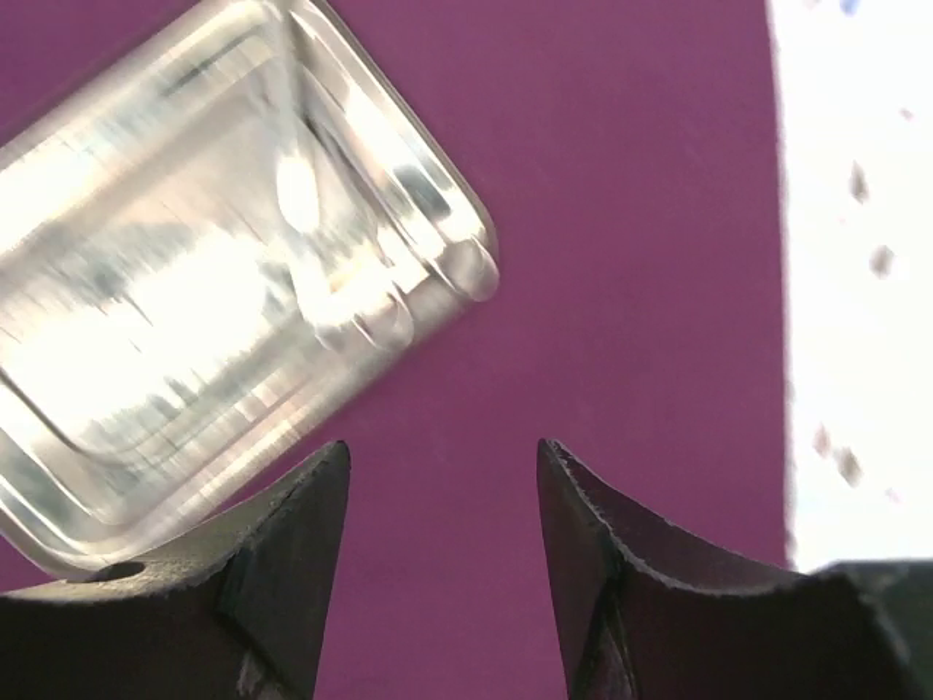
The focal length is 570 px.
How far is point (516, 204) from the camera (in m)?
0.27
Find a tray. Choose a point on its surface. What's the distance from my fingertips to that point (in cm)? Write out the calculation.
Where the fingertips would meet: pixel (444, 448), depth ≈ 14.8 cm
Tray: pixel (190, 292), depth ≈ 25.0 cm
Ahead = object depth - fingertip depth = 25.0 - 14.8 = 10.2 cm
Right of the fingertips ≈ -11.9 cm
Down from the fingertips ≈ -5.2 cm
Distance = √(ahead² + right² + down²) = √(10.2² + (-11.9)² + (-5.2)²) = 16.5 cm
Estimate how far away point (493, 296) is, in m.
0.27
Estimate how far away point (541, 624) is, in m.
0.29
